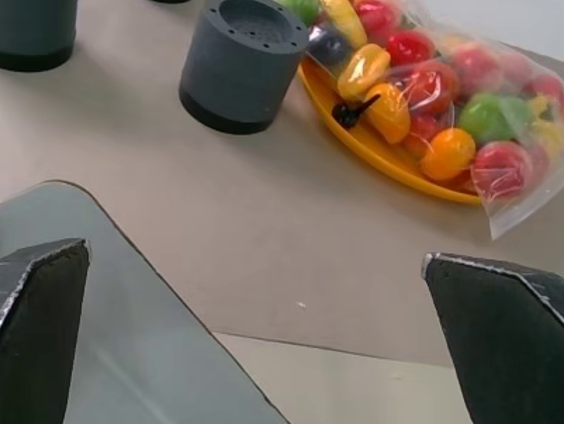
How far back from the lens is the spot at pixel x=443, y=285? 10.0 cm from the camera.
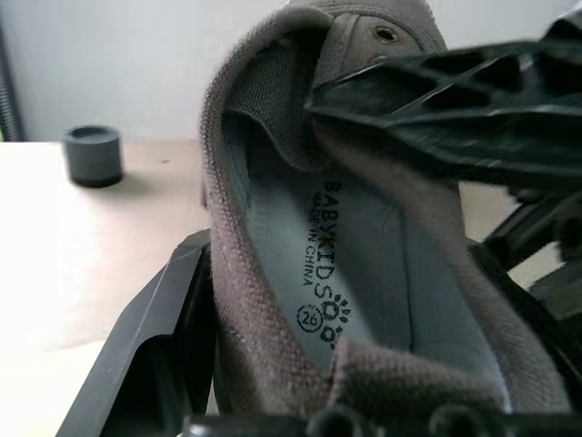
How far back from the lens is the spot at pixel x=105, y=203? 41.9 cm from the camera.
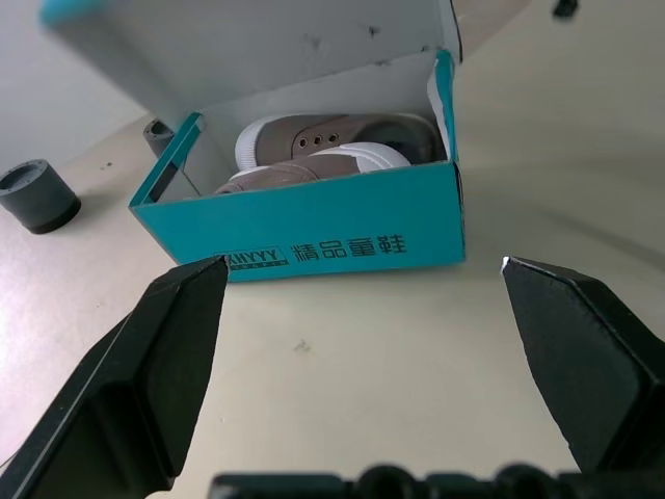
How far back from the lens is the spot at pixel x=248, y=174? 29.8 cm from the camera.
